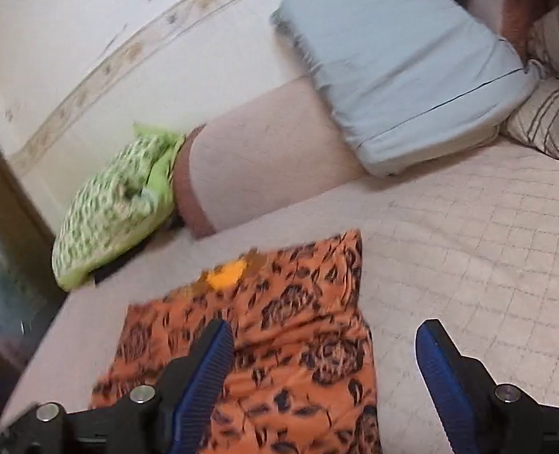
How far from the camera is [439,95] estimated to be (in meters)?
0.516

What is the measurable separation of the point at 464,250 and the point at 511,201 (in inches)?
4.59

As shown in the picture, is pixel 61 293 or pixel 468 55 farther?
pixel 61 293

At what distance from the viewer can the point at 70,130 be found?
3.884ft

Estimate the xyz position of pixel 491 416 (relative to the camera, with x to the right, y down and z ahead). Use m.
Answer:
(0.048, 0.044, 0.062)

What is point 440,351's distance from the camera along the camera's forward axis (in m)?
0.087

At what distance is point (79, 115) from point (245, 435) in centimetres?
127.4

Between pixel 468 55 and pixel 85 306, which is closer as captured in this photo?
pixel 468 55

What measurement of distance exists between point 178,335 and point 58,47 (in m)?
1.180

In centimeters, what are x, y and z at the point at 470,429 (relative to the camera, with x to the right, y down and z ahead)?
(4.2, 4.6, 6.1)

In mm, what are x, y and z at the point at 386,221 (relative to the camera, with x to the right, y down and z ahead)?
(169, -9, 539)

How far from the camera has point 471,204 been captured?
1.509 ft

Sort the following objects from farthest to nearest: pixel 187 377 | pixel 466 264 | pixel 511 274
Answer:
pixel 466 264 > pixel 511 274 > pixel 187 377

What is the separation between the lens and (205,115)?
3.506ft

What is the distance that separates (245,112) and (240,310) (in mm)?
552

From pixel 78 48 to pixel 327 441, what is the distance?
1.348 m

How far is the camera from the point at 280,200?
0.793 meters

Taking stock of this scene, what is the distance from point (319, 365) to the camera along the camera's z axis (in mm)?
354

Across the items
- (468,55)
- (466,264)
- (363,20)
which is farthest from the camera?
(363,20)

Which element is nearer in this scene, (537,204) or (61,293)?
(537,204)

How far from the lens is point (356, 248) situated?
49.2 centimetres

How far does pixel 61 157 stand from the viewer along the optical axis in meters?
1.259

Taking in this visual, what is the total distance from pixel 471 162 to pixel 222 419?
55.2 centimetres
